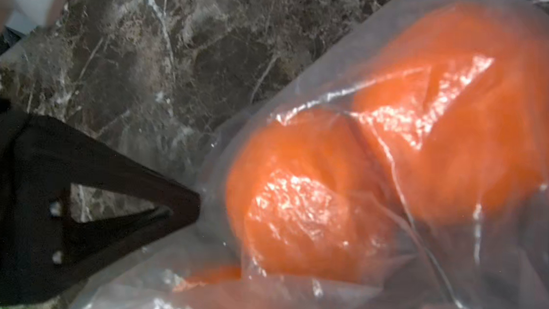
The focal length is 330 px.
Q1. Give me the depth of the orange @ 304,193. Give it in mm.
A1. 130

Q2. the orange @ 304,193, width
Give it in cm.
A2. 6.6

